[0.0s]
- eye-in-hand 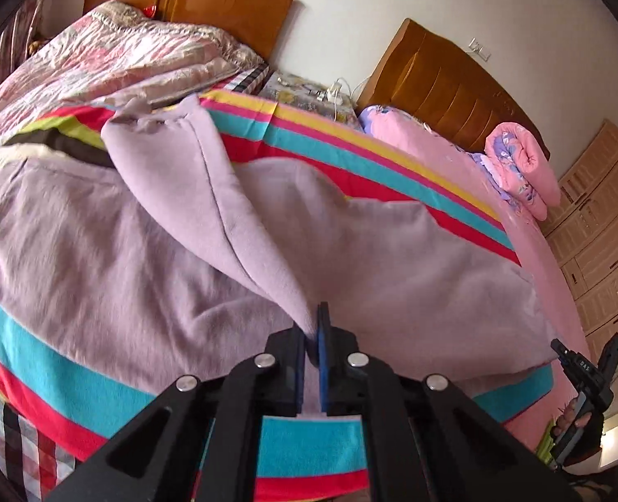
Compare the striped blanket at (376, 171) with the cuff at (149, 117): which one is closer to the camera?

the cuff

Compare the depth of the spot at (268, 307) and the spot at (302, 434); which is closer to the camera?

the spot at (302, 434)

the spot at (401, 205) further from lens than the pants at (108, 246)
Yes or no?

yes

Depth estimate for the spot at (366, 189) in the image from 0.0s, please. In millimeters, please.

376 millimetres

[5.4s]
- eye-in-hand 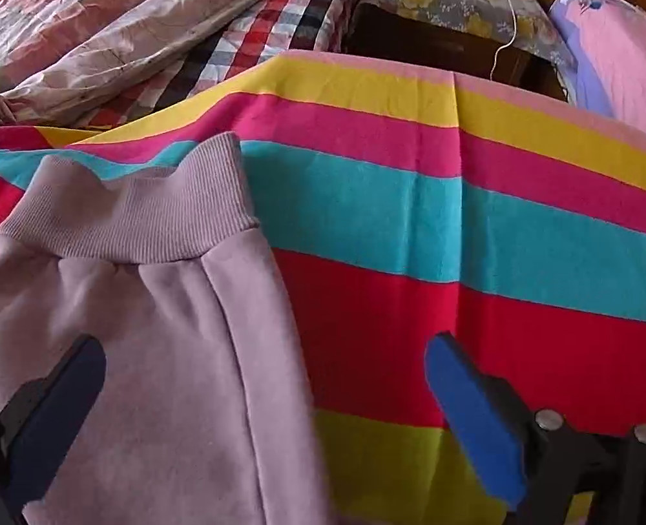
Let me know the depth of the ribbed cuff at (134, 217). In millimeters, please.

184 millimetres

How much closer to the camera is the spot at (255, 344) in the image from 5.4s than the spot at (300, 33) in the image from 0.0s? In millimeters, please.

894 millimetres

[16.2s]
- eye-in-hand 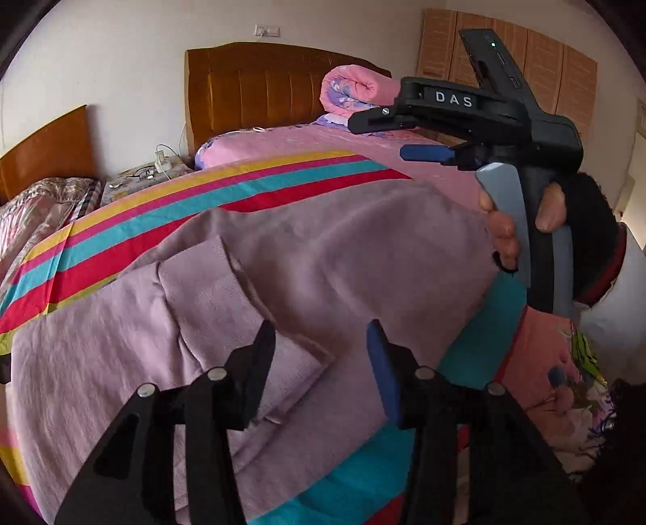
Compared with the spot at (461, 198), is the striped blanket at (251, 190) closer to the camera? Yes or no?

yes

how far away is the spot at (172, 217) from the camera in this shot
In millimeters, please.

320 millimetres

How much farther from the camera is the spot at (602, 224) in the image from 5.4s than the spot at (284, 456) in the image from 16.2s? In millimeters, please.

82 millimetres

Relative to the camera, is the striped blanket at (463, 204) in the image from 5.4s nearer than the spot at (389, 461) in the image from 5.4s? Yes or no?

no

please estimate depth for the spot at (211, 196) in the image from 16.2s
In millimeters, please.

376 millimetres

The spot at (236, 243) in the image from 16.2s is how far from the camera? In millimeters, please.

273 millimetres

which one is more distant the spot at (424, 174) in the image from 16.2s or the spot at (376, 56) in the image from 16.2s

the spot at (376, 56) in the image from 16.2s

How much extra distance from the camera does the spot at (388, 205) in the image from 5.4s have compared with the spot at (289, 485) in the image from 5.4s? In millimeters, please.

83 millimetres

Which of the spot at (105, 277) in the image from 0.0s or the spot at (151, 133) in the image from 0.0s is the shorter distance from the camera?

the spot at (105, 277) in the image from 0.0s

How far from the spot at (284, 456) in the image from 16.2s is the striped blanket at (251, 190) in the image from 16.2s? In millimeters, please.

381 millimetres

